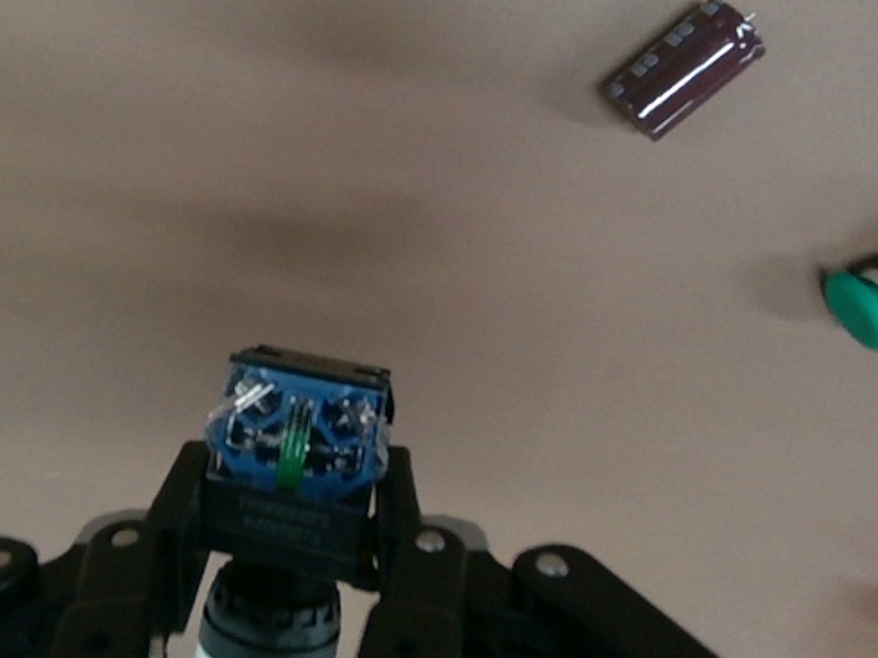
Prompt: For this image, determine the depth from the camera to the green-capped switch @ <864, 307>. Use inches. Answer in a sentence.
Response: In camera coordinates, the green-capped switch @ <864, 307> has a depth of 11.7 inches.

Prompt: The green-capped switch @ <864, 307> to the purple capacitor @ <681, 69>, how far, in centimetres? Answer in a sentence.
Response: From the green-capped switch @ <864, 307> to the purple capacitor @ <681, 69> it is 14.0 centimetres.

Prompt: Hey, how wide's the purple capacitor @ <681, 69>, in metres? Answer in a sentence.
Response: The real-world width of the purple capacitor @ <681, 69> is close to 0.032 metres.

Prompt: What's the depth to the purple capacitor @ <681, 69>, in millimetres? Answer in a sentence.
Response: In camera coordinates, the purple capacitor @ <681, 69> has a depth of 263 millimetres.

